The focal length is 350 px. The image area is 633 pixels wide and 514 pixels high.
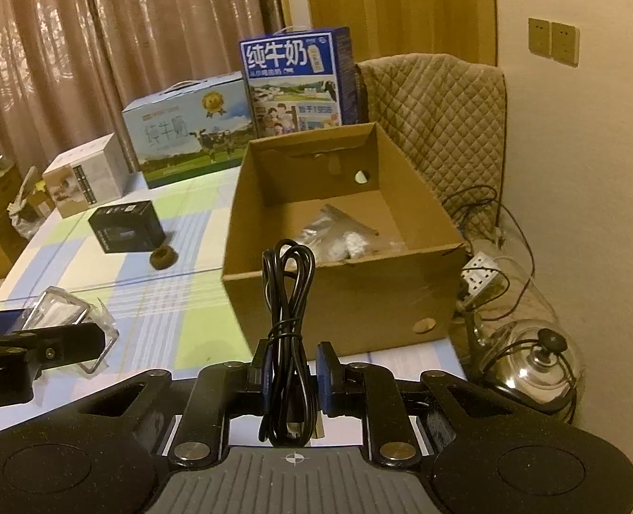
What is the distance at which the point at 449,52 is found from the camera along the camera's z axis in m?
0.760

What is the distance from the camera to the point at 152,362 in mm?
386

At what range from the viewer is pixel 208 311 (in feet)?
1.467

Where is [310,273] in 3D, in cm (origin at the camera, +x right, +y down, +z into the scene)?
(-0.2, 0.7, 14.6)

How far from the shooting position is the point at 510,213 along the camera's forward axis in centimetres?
92.2

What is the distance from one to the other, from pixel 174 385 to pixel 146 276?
48.8cm

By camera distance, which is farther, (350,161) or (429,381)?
(350,161)

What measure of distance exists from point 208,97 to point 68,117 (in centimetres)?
134.4

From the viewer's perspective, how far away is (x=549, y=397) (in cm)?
43.8

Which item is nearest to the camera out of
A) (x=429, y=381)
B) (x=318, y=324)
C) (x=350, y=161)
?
(x=429, y=381)

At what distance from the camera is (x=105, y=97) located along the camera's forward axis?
1.357 metres

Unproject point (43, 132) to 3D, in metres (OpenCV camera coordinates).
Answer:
(-1.459, -0.697, 1.387)

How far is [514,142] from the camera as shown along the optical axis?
0.826 m

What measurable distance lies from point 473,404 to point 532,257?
956 mm

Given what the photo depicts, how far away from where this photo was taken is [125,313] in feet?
1.497

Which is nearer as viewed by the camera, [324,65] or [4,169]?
[324,65]

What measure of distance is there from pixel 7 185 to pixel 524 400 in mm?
1864

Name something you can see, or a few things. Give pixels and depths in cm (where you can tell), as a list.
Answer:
- kettle (535,363): 47.9 cm
- bundled black cable (288,340)
